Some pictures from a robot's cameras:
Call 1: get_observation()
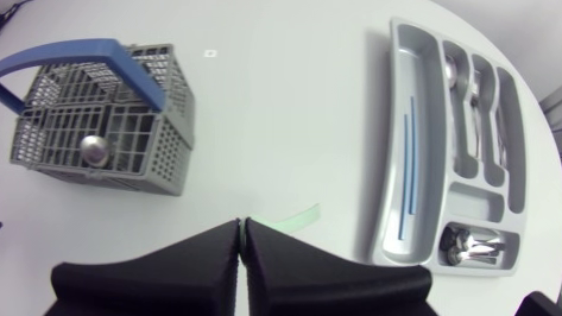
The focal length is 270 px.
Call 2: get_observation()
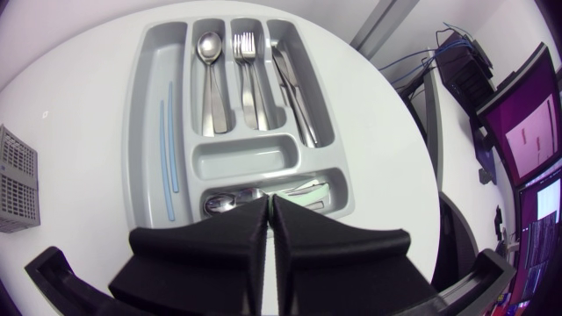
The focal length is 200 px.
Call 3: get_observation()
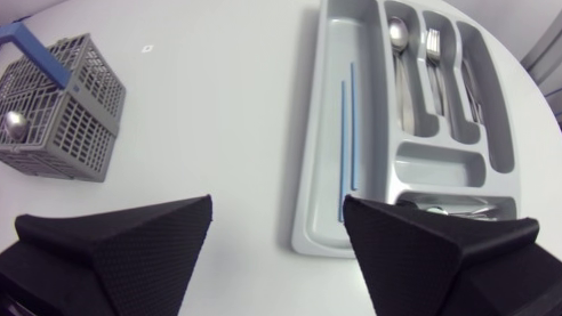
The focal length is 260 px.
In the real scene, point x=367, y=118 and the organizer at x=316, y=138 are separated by 93 mm, point to point.
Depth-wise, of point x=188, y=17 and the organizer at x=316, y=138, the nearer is the organizer at x=316, y=138.
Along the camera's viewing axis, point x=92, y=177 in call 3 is 260 mm out.
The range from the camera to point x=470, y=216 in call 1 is 323 mm.
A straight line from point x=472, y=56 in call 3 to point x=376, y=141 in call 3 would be 267 mm long.
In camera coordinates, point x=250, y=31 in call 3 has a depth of 361 mm.
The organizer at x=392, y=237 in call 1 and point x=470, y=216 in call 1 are 137 mm apart.
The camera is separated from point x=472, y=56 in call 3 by 326 mm.
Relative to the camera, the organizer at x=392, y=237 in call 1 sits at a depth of 321 mm.
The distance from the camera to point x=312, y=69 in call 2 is 297 mm.
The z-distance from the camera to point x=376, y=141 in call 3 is 277 mm.
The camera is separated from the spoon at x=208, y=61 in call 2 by 307 mm.
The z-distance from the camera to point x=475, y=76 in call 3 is 319 mm.
